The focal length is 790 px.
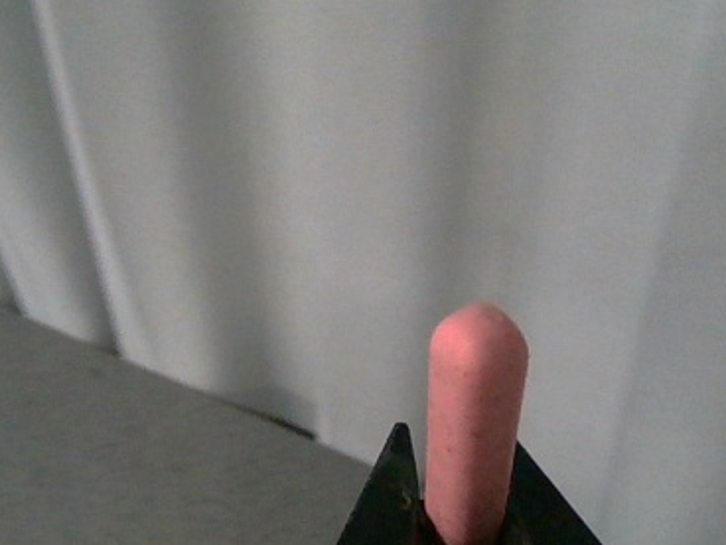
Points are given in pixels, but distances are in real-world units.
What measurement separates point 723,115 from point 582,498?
0.275m

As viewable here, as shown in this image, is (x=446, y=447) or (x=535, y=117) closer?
(x=446, y=447)

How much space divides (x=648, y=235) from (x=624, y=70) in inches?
3.04

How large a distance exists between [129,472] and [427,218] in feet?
1.012

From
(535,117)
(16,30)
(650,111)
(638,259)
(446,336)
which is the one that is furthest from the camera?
(16,30)

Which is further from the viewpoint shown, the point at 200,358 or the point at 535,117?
the point at 200,358

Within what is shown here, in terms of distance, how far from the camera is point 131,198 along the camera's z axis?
547 millimetres

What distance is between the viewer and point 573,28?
1.152 ft

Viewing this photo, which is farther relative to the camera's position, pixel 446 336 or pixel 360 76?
pixel 360 76

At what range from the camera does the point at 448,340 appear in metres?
0.074

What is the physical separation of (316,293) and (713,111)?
276 millimetres

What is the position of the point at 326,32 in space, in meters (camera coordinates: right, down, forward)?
(-0.018, -0.120, 0.393)

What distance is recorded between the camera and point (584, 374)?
438mm

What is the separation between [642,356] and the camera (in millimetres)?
402

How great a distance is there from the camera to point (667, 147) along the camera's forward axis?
0.332 metres

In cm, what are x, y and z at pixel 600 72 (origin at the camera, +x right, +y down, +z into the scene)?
(10.4, -8.8, 34.4)

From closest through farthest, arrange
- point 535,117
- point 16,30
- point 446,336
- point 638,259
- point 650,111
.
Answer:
1. point 446,336
2. point 650,111
3. point 638,259
4. point 535,117
5. point 16,30

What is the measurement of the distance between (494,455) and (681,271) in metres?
0.319

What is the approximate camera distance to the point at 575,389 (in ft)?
1.478

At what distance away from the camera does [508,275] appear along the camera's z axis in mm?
474

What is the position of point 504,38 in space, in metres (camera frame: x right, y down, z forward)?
(0.071, -0.118, 0.394)

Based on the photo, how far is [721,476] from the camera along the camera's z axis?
457mm

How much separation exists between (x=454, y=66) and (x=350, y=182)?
90mm
